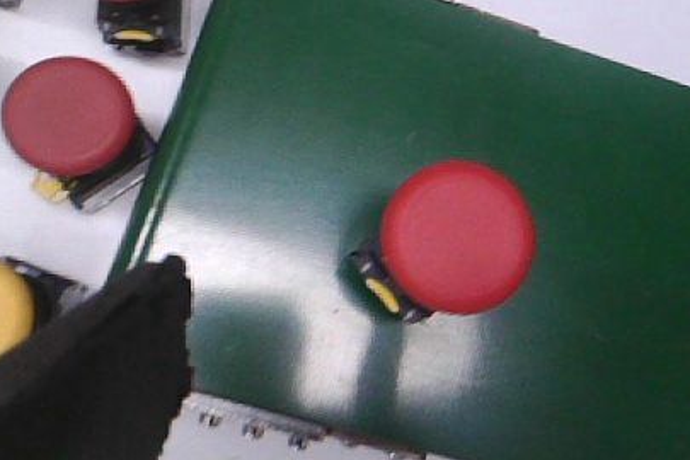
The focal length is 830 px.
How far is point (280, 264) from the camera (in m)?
0.27
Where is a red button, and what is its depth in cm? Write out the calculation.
Location: (459, 222)
Endpoints: (382, 236), (534, 236)
Apparent size = 534 - 382 = 152 px
Physical size ≈ 3.8 cm
Distance = focal length · physical size / apparent size = 830 · 3.8 / 152 = 20.8 cm
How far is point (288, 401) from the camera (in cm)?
25.8
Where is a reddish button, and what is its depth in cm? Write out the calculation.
Location: (69, 115)
Endpoints: (25, 72), (112, 159)
Apparent size = √((112 - 25)² + (159 - 72)²) = 123 px
Physical size ≈ 3.7 cm
Distance = focal length · physical size / apparent size = 830 · 3.7 / 123 = 25.0 cm
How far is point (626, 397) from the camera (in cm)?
27.9
